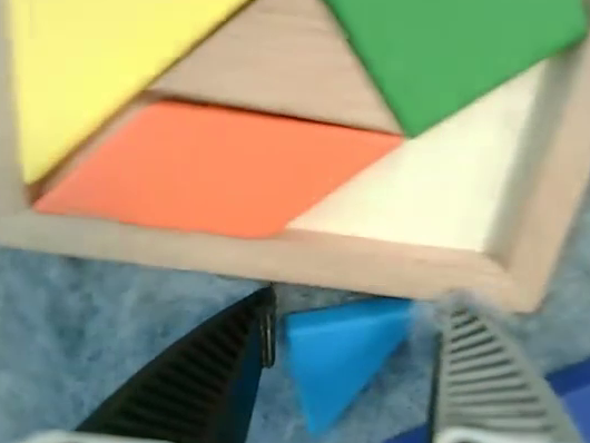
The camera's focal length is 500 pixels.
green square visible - yes
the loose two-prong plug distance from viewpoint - not in view
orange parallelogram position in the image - (208, 167)
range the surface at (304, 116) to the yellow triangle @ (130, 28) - 3 cm
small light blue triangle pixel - (331, 357)
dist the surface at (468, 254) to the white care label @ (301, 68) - not in view
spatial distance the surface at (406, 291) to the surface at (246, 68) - 6 cm
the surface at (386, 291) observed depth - 11 cm
